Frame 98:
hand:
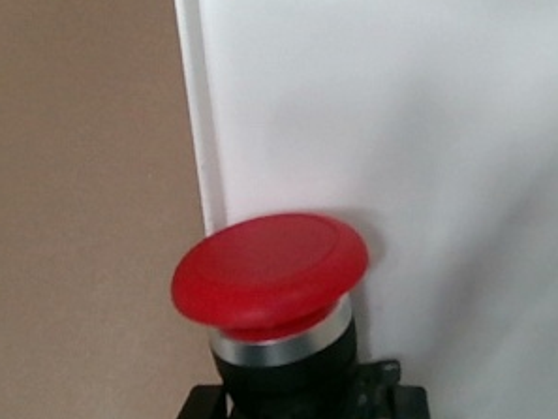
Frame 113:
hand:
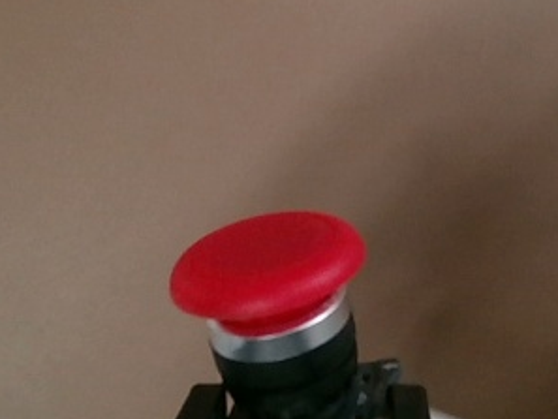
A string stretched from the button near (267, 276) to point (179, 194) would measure 30.2 centimetres.
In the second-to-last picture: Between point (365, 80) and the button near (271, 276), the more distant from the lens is point (365, 80).
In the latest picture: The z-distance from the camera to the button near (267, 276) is 14.0 centimetres.
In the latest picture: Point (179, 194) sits 43.6 centimetres from the camera.
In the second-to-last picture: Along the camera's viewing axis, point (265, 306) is 13.7 centimetres out.
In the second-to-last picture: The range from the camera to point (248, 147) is 17.8 centimetres.
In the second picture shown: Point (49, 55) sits 43.0 centimetres from the camera.
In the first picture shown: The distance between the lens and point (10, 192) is 34.3 centimetres.
